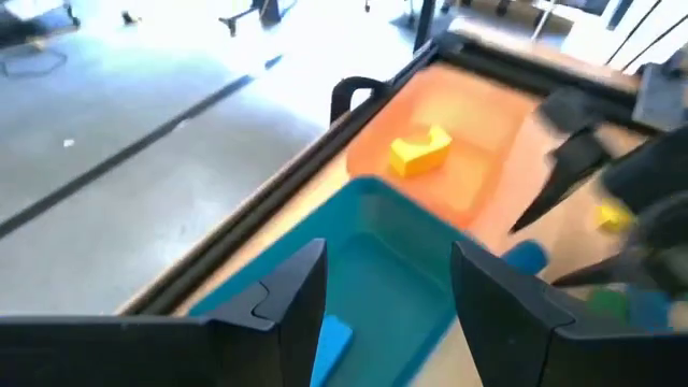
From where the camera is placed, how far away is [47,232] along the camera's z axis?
4.194 ft

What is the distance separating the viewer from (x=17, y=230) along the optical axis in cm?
128.0

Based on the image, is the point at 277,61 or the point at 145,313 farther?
the point at 277,61

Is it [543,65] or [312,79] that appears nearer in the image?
[543,65]

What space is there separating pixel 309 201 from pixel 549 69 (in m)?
0.433

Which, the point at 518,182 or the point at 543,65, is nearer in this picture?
the point at 518,182

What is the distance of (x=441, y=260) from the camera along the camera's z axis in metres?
0.287

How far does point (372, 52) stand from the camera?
2296mm

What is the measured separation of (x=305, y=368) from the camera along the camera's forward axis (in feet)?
0.262

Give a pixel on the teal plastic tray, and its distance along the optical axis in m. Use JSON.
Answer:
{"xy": [375, 258], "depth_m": 0.318}

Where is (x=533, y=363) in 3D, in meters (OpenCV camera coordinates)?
(0.034, 0.031, 0.063)

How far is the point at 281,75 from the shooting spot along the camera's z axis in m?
2.063

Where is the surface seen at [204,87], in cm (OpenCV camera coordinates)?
(-79.6, -61.4, 193.7)

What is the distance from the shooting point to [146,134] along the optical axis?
165.6cm

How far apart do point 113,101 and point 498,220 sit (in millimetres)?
2076

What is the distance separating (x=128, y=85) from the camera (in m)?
1.910

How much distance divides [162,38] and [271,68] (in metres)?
0.811

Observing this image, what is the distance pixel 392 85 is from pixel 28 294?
1366mm
